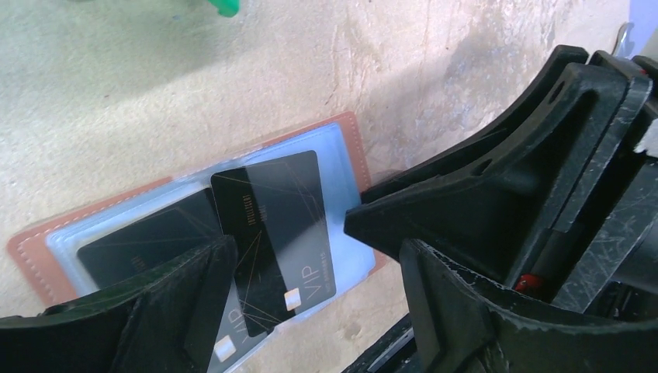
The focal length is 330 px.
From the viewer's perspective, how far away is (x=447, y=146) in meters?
0.242

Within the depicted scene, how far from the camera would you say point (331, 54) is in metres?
0.178

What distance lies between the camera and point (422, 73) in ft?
0.710

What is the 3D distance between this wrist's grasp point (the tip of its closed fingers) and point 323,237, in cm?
4.2

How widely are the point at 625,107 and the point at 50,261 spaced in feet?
0.650

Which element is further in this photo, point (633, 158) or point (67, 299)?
point (67, 299)

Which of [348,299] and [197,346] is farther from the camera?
[348,299]

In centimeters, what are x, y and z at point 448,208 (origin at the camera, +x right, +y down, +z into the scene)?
(4.8, 0.8, 14.1)

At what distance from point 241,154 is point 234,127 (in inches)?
0.52

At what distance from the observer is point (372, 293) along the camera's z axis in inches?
8.97

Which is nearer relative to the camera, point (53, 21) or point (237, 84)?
point (53, 21)

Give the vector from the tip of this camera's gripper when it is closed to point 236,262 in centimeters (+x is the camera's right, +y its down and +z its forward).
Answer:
(-3.7, 0.9, 0.4)

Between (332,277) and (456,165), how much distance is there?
9.6cm

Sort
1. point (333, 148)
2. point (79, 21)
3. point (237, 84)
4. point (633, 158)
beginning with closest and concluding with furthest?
1. point (633, 158)
2. point (79, 21)
3. point (237, 84)
4. point (333, 148)

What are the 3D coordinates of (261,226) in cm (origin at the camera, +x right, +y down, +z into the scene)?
(-3.6, 1.8, 16.4)

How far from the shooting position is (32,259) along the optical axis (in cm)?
12.4

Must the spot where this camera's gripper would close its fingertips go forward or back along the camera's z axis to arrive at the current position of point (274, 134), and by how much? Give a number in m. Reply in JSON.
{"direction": "forward", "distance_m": 0.020}

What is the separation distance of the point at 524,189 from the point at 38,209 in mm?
177

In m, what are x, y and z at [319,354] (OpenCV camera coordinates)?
(-0.010, 0.105, 0.212)

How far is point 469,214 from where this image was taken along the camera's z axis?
137 mm

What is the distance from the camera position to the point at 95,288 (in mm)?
129

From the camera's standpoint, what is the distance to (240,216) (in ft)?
0.514

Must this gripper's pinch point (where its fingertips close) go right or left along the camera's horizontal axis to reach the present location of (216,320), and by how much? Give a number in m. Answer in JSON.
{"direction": "left", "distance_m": 0.037}

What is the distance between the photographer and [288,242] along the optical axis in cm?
17.4

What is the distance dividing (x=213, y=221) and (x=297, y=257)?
0.051m

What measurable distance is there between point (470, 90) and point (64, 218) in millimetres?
251

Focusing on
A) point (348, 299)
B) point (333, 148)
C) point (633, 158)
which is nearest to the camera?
point (633, 158)
